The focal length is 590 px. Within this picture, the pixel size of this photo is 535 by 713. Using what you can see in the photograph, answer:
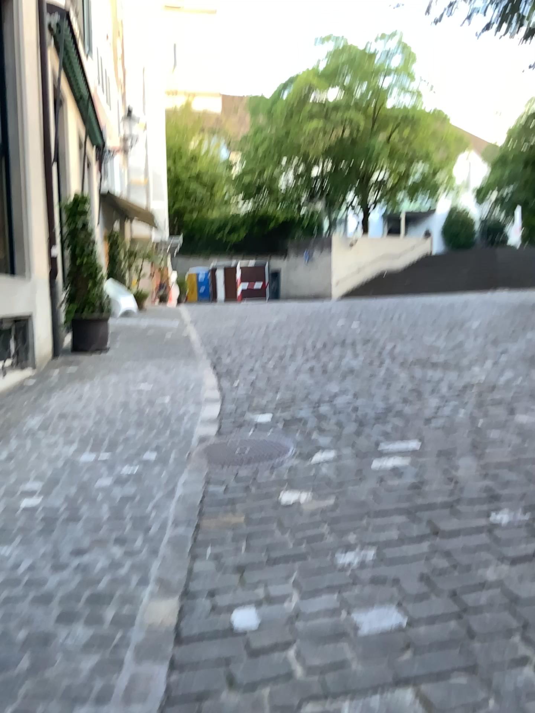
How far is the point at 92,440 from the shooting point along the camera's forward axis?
14.3ft

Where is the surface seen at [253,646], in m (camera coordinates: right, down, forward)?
(-0.04, 1.02, 2.03)

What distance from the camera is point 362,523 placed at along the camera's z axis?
2959 mm

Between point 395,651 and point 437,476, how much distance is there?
1.70 meters

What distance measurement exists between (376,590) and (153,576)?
0.93m

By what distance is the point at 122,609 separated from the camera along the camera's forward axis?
2244 mm

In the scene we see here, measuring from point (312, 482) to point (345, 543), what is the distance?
833 millimetres

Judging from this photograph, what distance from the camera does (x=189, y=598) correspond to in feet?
7.66

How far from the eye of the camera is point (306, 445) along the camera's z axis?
436 centimetres

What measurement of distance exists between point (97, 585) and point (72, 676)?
0.55 metres

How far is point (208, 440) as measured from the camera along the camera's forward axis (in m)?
4.59

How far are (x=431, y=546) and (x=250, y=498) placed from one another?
3.52 feet

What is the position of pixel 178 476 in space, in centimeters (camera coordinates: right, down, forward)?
(-55, 80, 372)

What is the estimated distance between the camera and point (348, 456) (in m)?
4.03

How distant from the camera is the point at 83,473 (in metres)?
3.69

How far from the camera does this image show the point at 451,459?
151 inches

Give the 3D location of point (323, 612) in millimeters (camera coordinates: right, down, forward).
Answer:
(212, 983, 2201)
